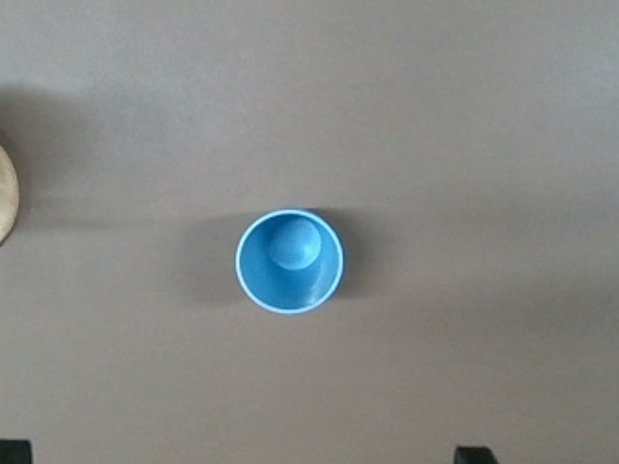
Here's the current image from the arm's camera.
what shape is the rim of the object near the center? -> it's round, like a circle.
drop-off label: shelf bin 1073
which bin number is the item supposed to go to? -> it should go to bin 1073.
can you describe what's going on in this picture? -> a blue cup sits on a plain grey-brown surface, seen from above, with soft shadows on either side. part of a pale, rounded object pokes in at the left edge, and two dark gripper tips show at the bottom.
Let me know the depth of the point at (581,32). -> About 60.6 centimeters
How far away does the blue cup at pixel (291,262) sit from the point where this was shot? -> About 63.0 centimeters
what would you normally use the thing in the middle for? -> holding a drink
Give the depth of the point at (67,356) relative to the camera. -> About 64.6 centimeters
